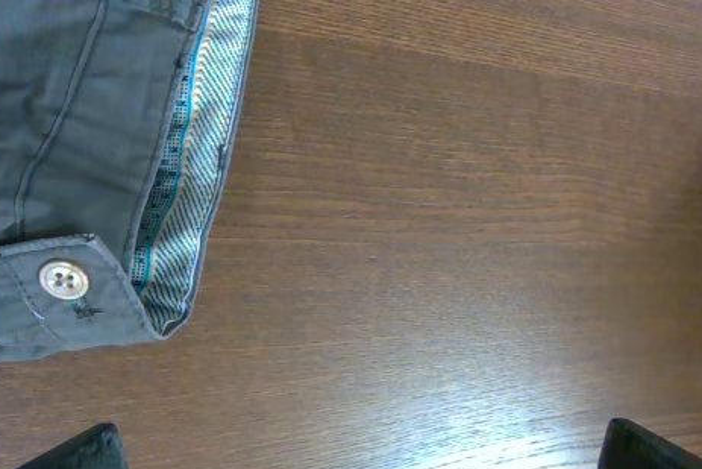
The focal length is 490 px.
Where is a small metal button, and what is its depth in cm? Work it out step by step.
Position in the image: (64, 278)
Edges: (40, 280), (87, 280)
Span in the image = 87 − 40 = 47 px
Physical span ≈ 1.5 cm
Depth = focal length × physical span ÷ span in the image = 490 × 1.5 ÷ 47 = 15.6 cm
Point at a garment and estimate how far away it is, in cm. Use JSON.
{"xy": [59, 100], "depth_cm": 18.3}
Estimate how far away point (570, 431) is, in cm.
33.7
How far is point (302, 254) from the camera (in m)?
0.256
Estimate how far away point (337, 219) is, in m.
0.261
